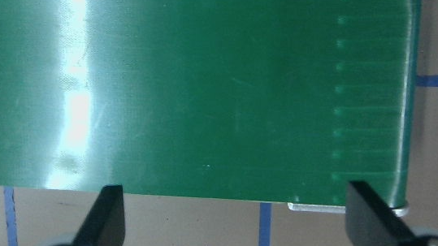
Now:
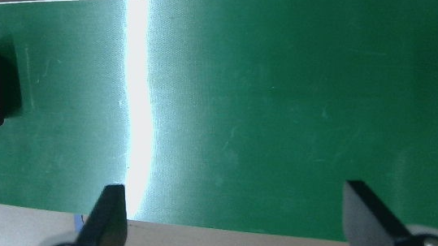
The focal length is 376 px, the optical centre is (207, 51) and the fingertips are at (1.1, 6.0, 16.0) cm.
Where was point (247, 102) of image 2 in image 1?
[169, 83]
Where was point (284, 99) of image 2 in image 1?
[200, 80]
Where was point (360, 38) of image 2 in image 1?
[263, 27]
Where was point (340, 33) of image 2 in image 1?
[247, 22]
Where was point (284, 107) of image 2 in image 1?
[200, 87]
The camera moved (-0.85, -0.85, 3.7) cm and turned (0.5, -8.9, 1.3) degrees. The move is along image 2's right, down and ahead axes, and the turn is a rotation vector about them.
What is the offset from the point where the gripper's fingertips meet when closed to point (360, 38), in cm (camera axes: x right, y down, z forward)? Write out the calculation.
Match in image 1: (263, 27)
Lens distortion: small
With the camera's turn undone = (263, 27) rotated by (-0.5, 8.9, -1.3) degrees = (324, 28)
Shift in x = 324 - 360 = -36 px
Pixels from centre = 324 - 207 = 117 px
Depth = (focal length × move right - pixels from centre × move ahead) / shift = (376 × (-0.85) - 117 × 3.7) / (-36) = (-319.6 - 432.9) / (-36) = -752.5 / (-36) = 20.9 cm
Right of the camera = (x - centre x) × depth / focal length = (360 - 207) × 20.9 / 376 = 8.5 cm
Down from the camera = (y - centre y) × depth / focal length = (38 - 51) × 20.9 / 376 = -0.7 cm
From the fingertips = (right, down, depth) - fingertips = (8.5, -0.7, 20.9) - (1.1, 6.0, 16.0) = (7.4, -6.7, 4.9) cm
If I closed now, would that point be between the fingertips? no
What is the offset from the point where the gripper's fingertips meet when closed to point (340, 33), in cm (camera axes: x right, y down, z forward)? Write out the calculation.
Match in image 1: (247, 22)
Lens distortion: small
With the camera's turn undone = (247, 22) rotated by (-0.5, 8.9, -1.3) degrees = (307, 23)
Shift in x = 307 - 340 = -33 px
Pixels from centre = 307 - 207 = 100 px
Depth = (focal length × move right - pixels from centre × move ahead) / shift = (376 × (-0.85) - 100 × 3.7) / (-33) = (-319.6 - 370) / (-33) = -689.6 / (-33) = 20.9 cm
Right of the camera = (x - centre x) × depth / focal length = (340 - 207) × 20.9 / 376 = 7.4 cm
Down from the camera = (y - centre y) × depth / focal length = (33 - 51) × 20.9 / 376 = -1.0 cm
From the fingertips = (right, down, depth) - fingertips = (7.4, -1.0, 20.9) - (1.1, 6.0, 16.0) = (6.3, -7.0, 4.9) cm
If I closed now, would that point be between the fingertips? no
